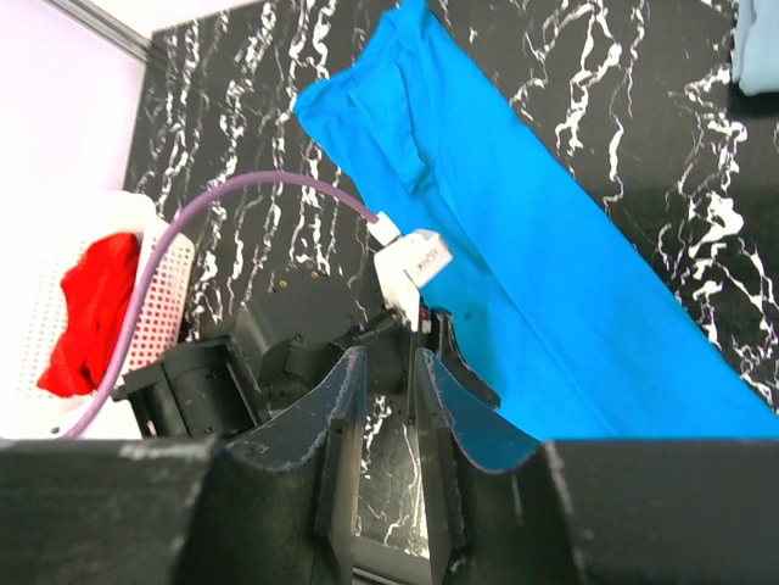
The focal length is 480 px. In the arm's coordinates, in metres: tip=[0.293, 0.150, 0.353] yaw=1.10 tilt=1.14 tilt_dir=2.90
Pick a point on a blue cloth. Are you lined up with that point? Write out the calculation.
Blue cloth: pixel (572, 328)
Where the gripper would land if lowered vertically: (557, 387)
Offset right in the picture ≈ 0.018 m
Offset up in the picture ≈ 0.054 m
Picture right, in the arm's axes = (cos(yaw), sin(yaw)) = (cos(1.10), sin(1.10)) = (0.454, 0.891)
Picture up, in the arm's axes = (-sin(yaw), cos(yaw)) = (-0.891, 0.454)
Move = offset right * picture right + offset up * picture up = 0.018 * (0.454, 0.891) + 0.054 * (-0.891, 0.454) = (-0.040, 0.041) m
New position = tip + move = (0.293, 0.150) + (-0.040, 0.041) = (0.253, 0.191) m
Length of the move = sqrt((-0.040)^2 + 0.041^2) = 0.057 m
Lined up (within 0.02 m)? 0.057 >= 0.02, so no
